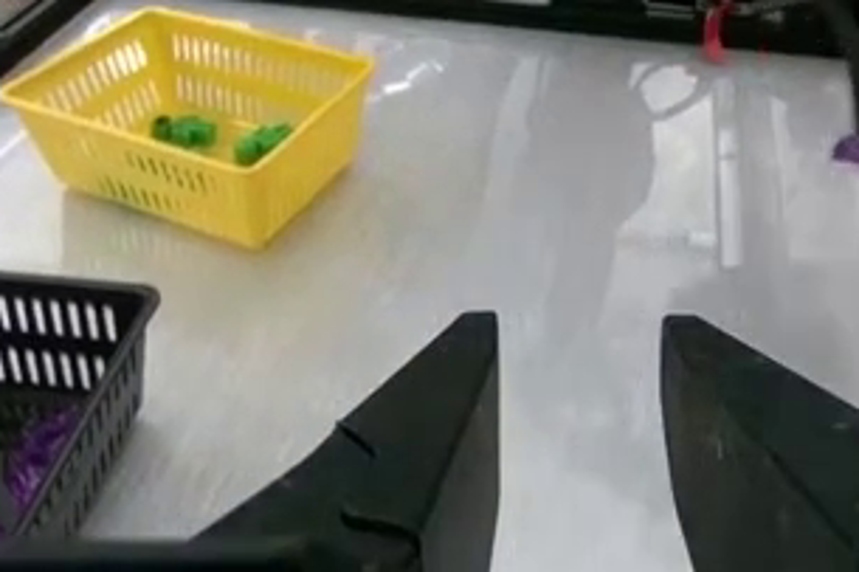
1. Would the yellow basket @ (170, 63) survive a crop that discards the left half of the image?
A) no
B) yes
A) no
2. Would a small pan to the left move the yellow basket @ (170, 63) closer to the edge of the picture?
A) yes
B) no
B) no
